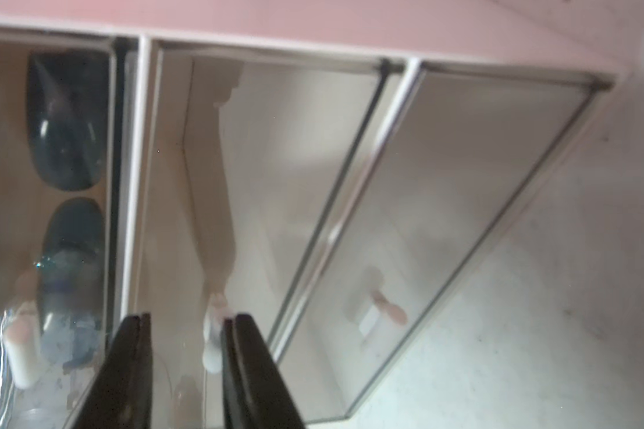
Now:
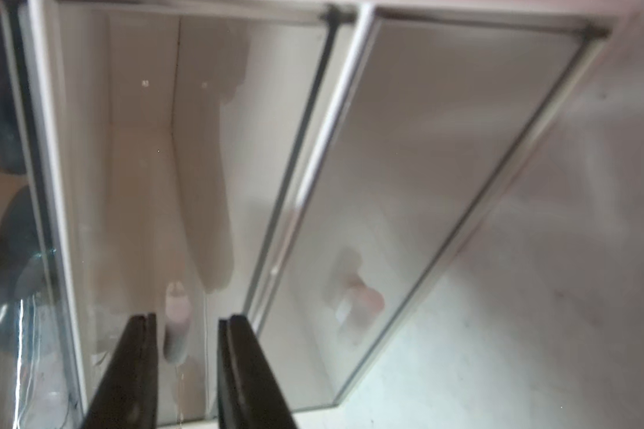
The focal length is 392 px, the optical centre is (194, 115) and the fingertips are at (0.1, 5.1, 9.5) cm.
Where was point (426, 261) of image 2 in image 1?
[443, 281]
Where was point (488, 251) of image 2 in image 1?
[501, 273]
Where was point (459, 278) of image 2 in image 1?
[472, 296]
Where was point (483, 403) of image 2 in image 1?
[495, 412]
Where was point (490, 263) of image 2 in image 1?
[502, 282]
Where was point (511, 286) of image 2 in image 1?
[522, 304]
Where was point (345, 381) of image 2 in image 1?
[358, 394]
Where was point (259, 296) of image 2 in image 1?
[288, 315]
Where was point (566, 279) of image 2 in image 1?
[574, 299]
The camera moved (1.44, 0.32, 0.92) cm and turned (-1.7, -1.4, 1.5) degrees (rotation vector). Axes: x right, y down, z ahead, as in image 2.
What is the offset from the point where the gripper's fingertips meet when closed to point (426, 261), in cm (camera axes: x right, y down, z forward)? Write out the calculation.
In image 1: (443, 281)
Lens distortion: small
Without the rotation = (443, 281) rotated by (1.7, 1.4, -1.5) degrees = (458, 263)
Shift in x = 458 - 426 = 32 px
Pixels from centre = 458 - 194 = 264 px
Depth = (focal length × move right - pixels from centre × move ahead) / shift = (392 × 1.44 - 264 × 0.92) / 32 = (564.48 - 242.88) / 32 = 321.6 / 32 = 10.1 cm
Right of the camera ≈ 6.1 cm
Down from the camera ≈ 3.5 cm
Offset = (right, down, depth) - fingertips = (6.1, 3.5, 10.1) - (0.1, 5.1, 9.5) = (6.0, -1.6, 0.6) cm
Between the fingers? no
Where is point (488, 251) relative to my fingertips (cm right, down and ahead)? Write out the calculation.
In image 1: (501, 273)
Lens distortion: small
Without the rotation = (501, 273) rotated by (1.7, 1.4, -1.5) degrees = (517, 254)
Shift in x = 517 - 488 = 29 px
Pixels from centre = 517 - 194 = 323 px
Depth = (focal length × move right - pixels from centre × move ahead) / shift = (392 × 1.44 - 323 × 0.92) / 29 = (564.48 - 297.16) / 29 = 267.32 / 29 = 9.2 cm
Right of the camera ≈ 6.9 cm
Down from the camera ≈ 3.0 cm
Offset = (right, down, depth) - fingertips = (6.9, 3.0, 9.2) - (0.1, 5.1, 9.5) = (6.8, -2.1, -0.3) cm
Between the fingers? no
